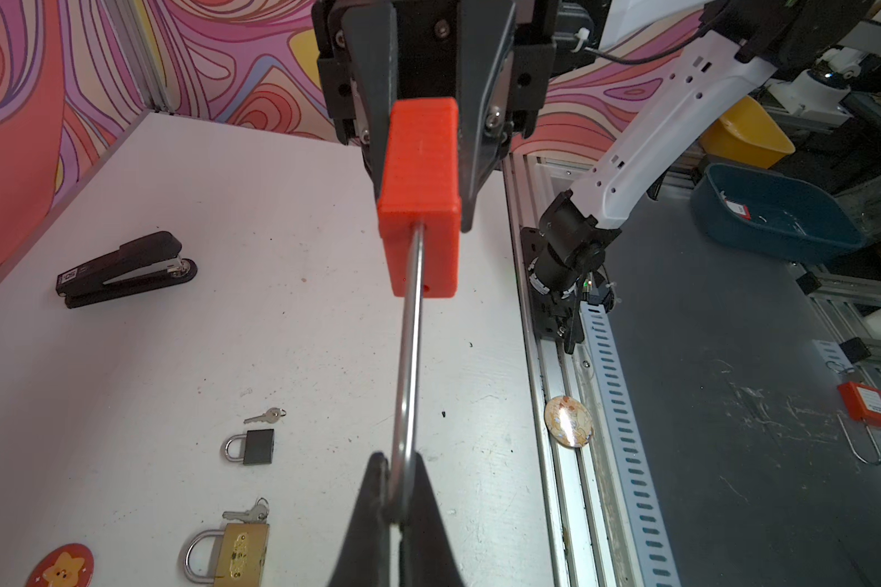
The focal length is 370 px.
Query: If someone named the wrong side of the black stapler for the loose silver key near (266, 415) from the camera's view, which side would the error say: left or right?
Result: left
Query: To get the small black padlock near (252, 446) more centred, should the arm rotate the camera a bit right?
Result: no
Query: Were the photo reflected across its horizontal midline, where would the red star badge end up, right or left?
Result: left
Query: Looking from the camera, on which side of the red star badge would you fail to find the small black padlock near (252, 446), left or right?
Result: left
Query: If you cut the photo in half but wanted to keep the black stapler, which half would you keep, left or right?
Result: left
